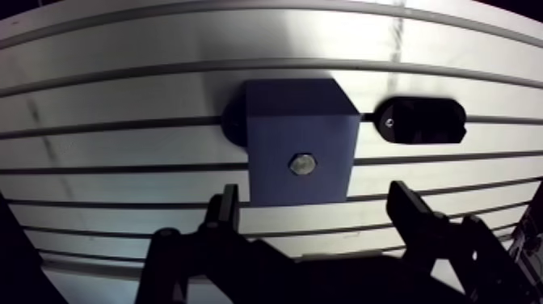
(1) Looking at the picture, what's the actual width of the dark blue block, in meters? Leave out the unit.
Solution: 0.073
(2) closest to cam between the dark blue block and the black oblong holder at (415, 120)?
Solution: dark blue block
